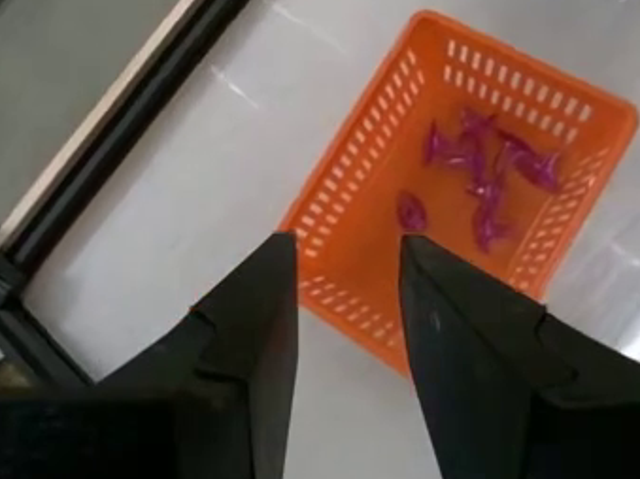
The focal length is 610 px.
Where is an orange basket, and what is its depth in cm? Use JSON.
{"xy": [450, 70], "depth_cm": 32.7}
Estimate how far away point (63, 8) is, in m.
1.530
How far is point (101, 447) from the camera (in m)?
0.036
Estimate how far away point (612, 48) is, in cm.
32.8
